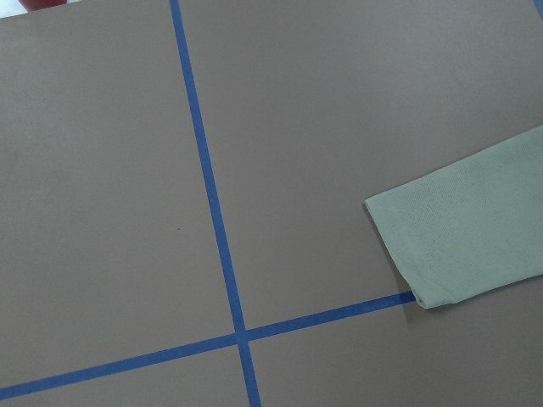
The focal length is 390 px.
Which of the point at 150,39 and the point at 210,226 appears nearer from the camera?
the point at 210,226

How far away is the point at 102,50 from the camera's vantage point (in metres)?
0.436

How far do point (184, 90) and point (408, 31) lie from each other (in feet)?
0.833

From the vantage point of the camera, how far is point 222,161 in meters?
0.405

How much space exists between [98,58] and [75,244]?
20.6cm

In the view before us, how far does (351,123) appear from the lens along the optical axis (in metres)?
0.412

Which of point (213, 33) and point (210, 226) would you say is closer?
point (210, 226)

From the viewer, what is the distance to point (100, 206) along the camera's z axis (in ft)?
1.300

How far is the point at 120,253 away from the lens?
1.264 ft

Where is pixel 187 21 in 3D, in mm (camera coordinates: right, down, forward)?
(-94, -207, 442)

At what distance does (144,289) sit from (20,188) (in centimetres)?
16.8

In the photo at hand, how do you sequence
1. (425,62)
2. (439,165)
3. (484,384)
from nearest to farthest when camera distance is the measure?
(484,384) < (439,165) < (425,62)

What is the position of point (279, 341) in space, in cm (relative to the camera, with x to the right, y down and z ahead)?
(0.7, 12.5, 36.5)

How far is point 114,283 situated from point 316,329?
19.8 cm

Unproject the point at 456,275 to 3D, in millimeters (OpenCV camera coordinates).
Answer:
(174, 66, 373)

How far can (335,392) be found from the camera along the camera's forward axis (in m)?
0.354

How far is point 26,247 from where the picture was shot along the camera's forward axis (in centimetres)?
38.8

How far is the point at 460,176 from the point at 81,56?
1.390ft

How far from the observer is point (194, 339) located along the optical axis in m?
0.366

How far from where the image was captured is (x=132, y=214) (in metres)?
0.394

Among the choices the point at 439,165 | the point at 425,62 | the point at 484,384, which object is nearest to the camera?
the point at 484,384

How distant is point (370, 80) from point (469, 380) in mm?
309

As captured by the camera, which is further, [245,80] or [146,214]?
[245,80]
